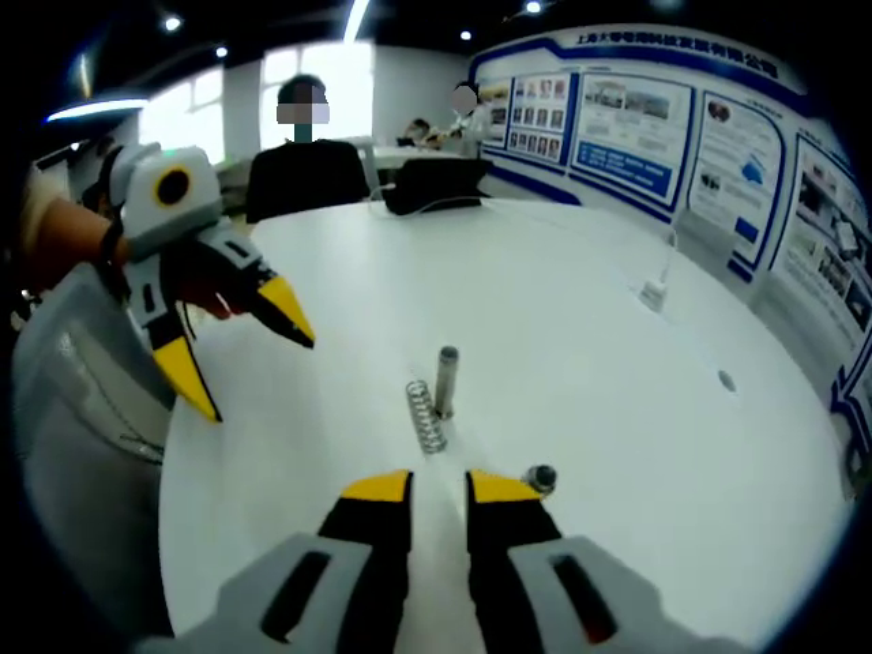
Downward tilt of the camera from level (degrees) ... 39°
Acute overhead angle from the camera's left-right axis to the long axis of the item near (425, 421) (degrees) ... 74°
